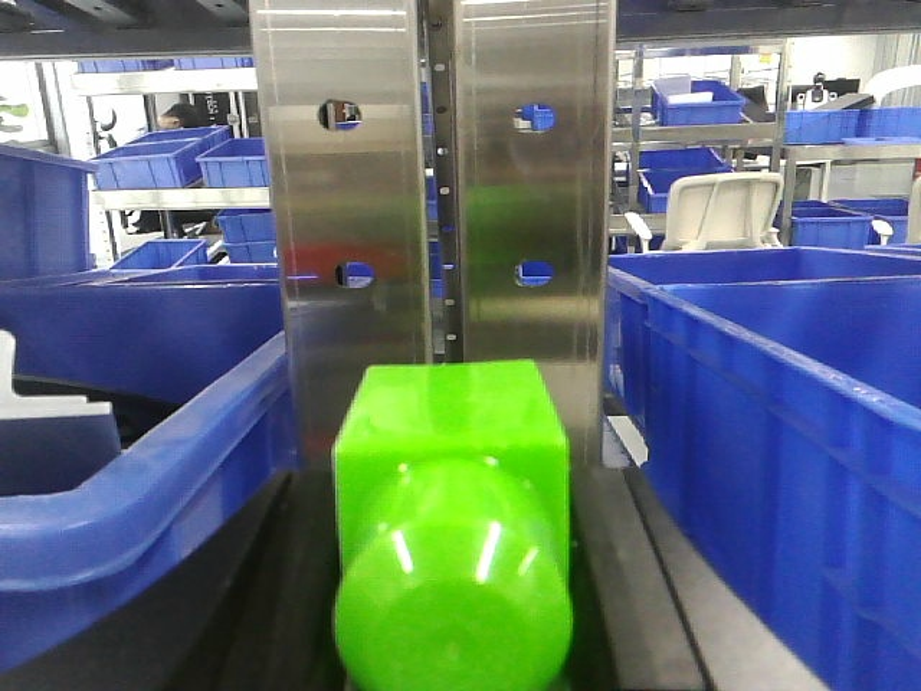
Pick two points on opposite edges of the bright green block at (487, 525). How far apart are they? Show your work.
Real size ≈ 3.0 cm
Endpoints: (338, 527), (571, 525)
Apparent size = sqrt((571 - 338)^2 + (527 - 525)^2) = 233 px
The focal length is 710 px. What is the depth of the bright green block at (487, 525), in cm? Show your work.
Distance = focal length * real size / apparent size = 710 * 3.0 / 233 = 9.1 cm
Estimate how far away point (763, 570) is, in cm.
35.0
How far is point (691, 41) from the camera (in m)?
0.934
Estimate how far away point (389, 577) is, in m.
0.079
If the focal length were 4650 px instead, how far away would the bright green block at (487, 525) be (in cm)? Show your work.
Distance = focal length * real size / apparent size = 4650 * 3.0 / 233 = 59.9 cm
